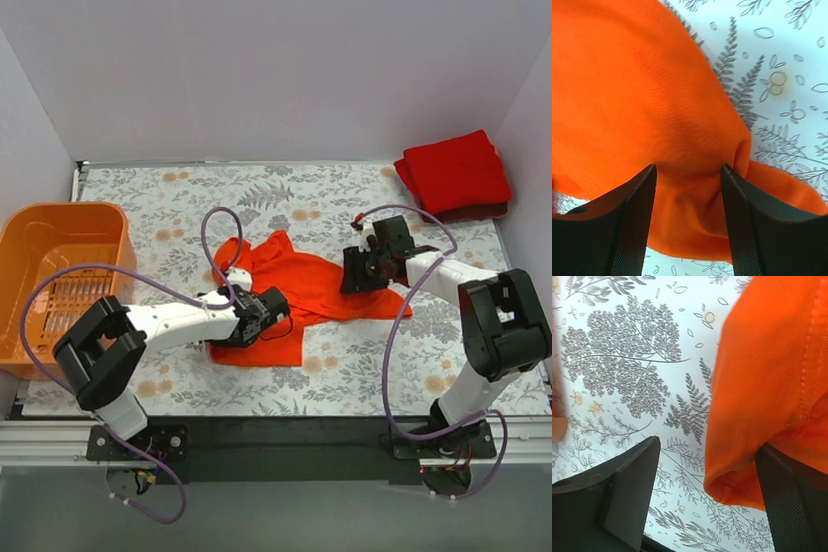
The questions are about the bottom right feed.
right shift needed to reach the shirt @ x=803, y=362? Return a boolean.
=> True
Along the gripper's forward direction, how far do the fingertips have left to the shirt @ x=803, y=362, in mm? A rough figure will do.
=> 15 mm
